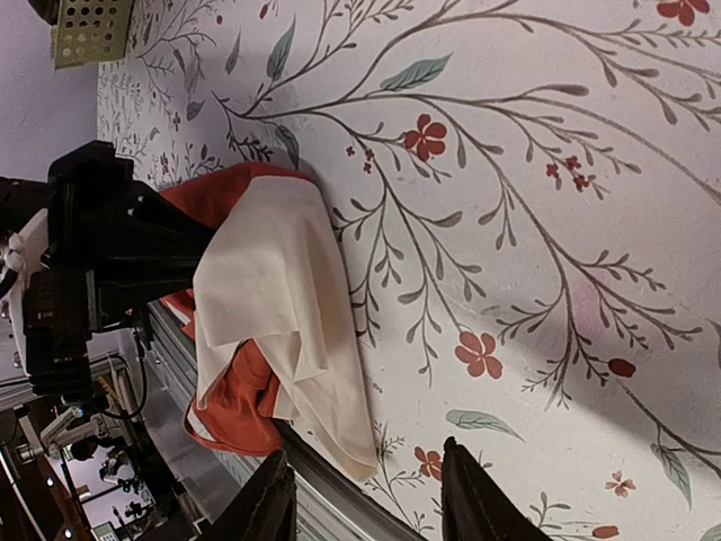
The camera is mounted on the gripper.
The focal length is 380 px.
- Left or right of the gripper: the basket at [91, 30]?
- Left.
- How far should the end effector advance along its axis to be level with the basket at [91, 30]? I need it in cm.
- 29 cm.
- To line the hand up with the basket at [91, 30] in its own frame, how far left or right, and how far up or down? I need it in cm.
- Left 28 cm and up 19 cm.
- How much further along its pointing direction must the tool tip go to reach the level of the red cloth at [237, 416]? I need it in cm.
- 10 cm.
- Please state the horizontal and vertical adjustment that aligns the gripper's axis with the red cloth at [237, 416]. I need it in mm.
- Left 79 mm and down 90 mm.
